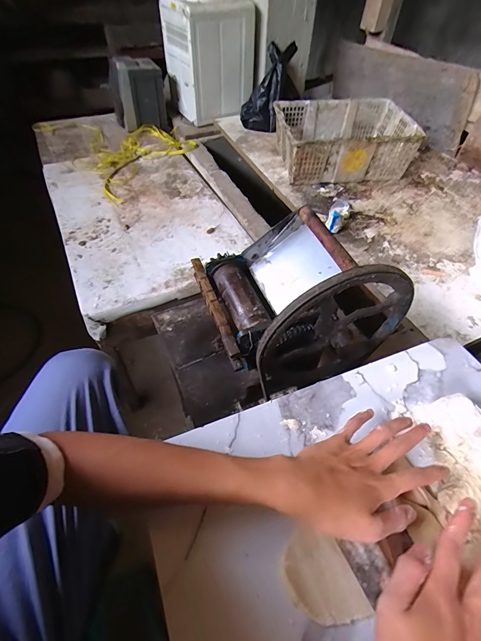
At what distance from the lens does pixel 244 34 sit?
4.508ft

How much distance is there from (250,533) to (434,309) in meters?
0.718

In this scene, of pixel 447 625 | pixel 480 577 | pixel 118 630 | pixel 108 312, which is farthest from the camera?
pixel 108 312

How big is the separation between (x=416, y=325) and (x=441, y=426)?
45.4 cm

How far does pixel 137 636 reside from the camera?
2.268 feet

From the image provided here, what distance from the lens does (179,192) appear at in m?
1.246

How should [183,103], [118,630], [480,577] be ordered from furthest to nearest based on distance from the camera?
[183,103]
[118,630]
[480,577]

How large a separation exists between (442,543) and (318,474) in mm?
120

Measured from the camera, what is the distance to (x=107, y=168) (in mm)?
1344

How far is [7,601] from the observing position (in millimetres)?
365

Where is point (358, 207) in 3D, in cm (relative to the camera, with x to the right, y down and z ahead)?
(39.9, -38.4, 112.6)

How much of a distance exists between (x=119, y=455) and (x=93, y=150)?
148.2 centimetres

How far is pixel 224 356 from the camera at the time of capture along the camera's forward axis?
2.465ft

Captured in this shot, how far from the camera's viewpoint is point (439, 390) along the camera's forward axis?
1.501ft

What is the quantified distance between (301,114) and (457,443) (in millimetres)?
1372

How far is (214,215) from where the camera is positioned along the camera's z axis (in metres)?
1.130

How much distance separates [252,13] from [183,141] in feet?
1.899

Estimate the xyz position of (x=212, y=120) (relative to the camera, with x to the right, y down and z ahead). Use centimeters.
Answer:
(-12.9, -92.1, 152.6)

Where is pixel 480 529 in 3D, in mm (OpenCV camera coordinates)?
(241, 210, 334)

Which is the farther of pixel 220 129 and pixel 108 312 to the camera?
pixel 220 129

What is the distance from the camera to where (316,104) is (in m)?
1.311

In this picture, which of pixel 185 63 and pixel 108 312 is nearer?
pixel 108 312
